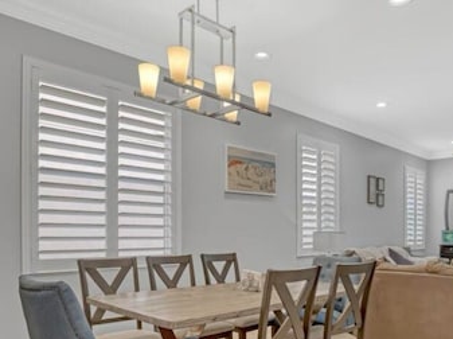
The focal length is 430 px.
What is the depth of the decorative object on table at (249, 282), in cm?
288.5
